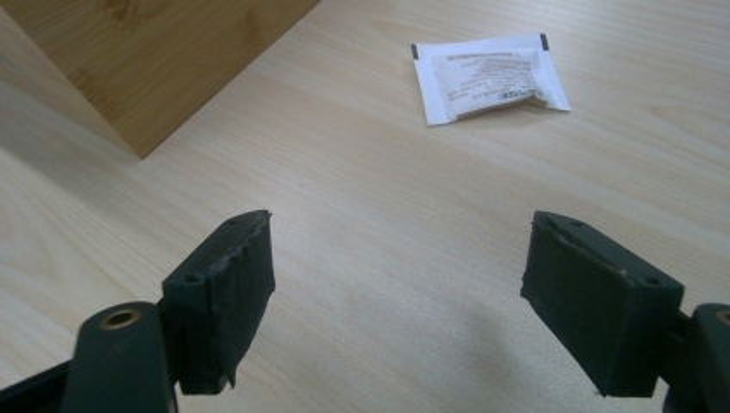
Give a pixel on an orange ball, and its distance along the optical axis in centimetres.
Not found.
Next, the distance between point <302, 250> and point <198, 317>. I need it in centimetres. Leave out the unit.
7.9
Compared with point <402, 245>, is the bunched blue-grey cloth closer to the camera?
Not visible.
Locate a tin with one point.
Not visible.
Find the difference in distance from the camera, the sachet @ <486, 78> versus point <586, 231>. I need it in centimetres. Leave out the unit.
9.1
